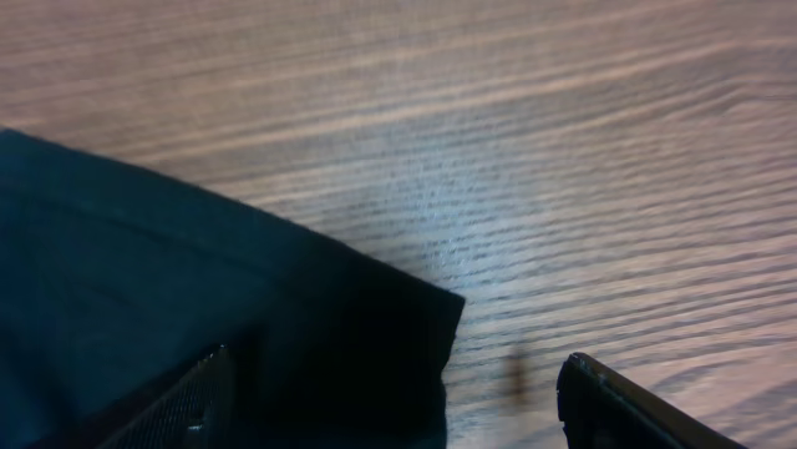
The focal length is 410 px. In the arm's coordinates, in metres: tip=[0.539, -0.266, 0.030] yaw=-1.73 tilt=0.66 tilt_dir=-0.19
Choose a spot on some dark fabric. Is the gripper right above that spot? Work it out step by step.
Dark fabric: at (151, 268)
Going straight down, the gripper lands at: (394, 354)
Error right in the picture ≈ -0.078 m
Error up in the picture ≈ 0.025 m
Picture right, in the arm's axes = (cos(yaw), sin(yaw)) = (cos(-1.73), sin(-1.73)) = (-0.159, -0.987)
Picture up, in the arm's axes = (-sin(yaw), cos(yaw)) = (0.987, -0.159)
Move = error right × picture right + error up × picture up = -0.078 × (-0.159, -0.987) + 0.025 × (0.987, -0.159) = (0.037, 0.073) m
Target = tip + move = (0.539, -0.266) + (0.037, 0.073) = (0.576, -0.193) m
Distance to move = √(0.037² + 0.073²) = 0.082 m
Lined up (within 0.02 m)? 0.082 ≥ 0.02, so no
